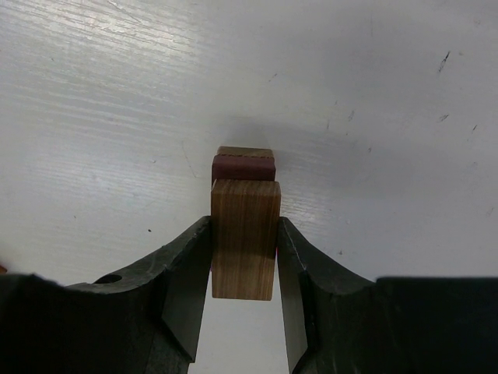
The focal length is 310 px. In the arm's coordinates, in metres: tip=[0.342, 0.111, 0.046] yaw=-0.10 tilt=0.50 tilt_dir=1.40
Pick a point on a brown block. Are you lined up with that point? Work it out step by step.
Brown block: at (244, 206)
Where the gripper would land: (243, 224)
Offset right in the picture ~ 0.001 m
Offset up in the picture ~ 0.014 m
Picture right, in the arm's axes = (cos(yaw), sin(yaw)) = (cos(-0.10), sin(-0.10)) = (0.995, -0.100)
Picture up, in the arm's axes = (-sin(yaw), cos(yaw)) = (0.100, 0.995)
Move = offset right * picture right + offset up * picture up = 0.001 * (0.995, -0.100) + 0.014 * (0.100, 0.995) = (0.002, 0.014) m
Target = tip + move = (0.342, 0.111) + (0.002, 0.014) = (0.344, 0.125) m
Distance to move = sqrt(0.002**2 + 0.014**2) = 0.014 m
Lined up (within 0.02 m)? 0.014 < 0.02, so yes
